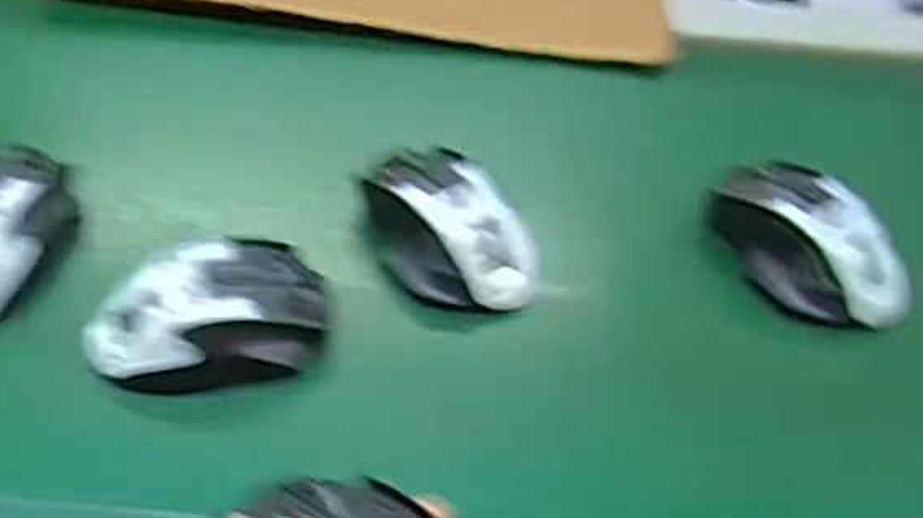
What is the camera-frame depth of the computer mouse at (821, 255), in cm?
51.1
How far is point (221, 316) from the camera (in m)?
0.434
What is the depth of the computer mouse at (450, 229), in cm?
49.9
